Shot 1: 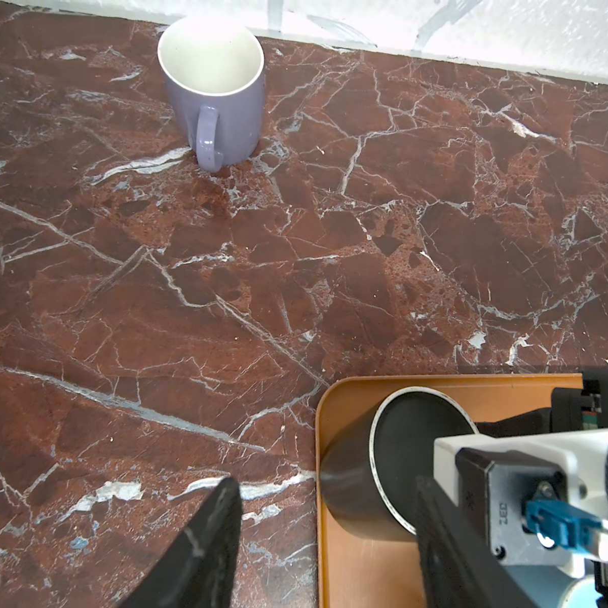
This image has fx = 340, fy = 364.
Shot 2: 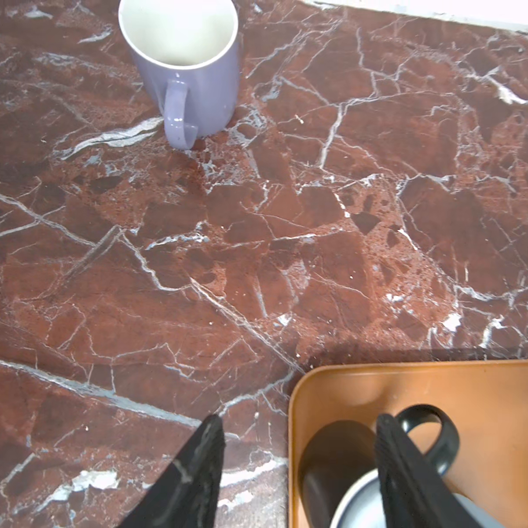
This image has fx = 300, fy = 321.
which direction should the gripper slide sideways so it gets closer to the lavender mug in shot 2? left
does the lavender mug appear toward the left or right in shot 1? left
